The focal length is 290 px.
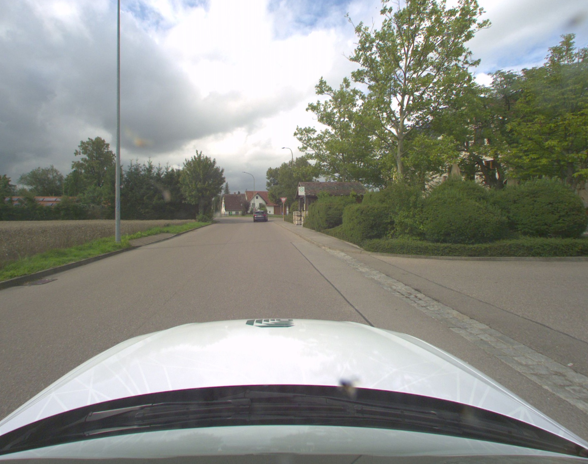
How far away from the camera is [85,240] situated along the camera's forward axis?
11216mm

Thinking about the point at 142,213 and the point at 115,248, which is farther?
the point at 142,213

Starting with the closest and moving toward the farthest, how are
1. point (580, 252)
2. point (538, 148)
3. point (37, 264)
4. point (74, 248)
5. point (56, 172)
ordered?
point (37, 264) < point (580, 252) < point (74, 248) < point (538, 148) < point (56, 172)

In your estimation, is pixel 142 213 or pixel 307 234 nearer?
pixel 307 234

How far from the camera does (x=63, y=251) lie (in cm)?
900

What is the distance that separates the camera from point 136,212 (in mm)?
38045

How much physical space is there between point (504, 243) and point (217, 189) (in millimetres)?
33702

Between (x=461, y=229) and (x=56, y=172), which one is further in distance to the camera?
(x=56, y=172)

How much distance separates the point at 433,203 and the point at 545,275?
318cm

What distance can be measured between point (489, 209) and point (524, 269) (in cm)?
218

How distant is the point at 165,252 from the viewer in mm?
11085

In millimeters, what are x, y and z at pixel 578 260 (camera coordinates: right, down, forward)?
(7630, 723, 8748)

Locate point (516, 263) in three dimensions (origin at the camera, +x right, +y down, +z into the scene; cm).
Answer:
(578, 79, 831)

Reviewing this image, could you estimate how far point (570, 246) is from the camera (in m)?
8.84

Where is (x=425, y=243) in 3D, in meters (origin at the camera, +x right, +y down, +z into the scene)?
(3.92, 0.31, 9.29)

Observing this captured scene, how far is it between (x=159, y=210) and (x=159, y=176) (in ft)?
16.7

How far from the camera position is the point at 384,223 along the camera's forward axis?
34.3 feet

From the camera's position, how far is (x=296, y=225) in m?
27.1

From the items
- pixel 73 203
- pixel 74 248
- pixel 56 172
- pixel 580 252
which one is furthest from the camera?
pixel 56 172

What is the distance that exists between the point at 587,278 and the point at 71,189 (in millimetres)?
79542

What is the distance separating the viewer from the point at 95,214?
36919 mm

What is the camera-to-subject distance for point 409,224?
9521 mm

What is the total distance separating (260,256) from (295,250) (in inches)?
70.9
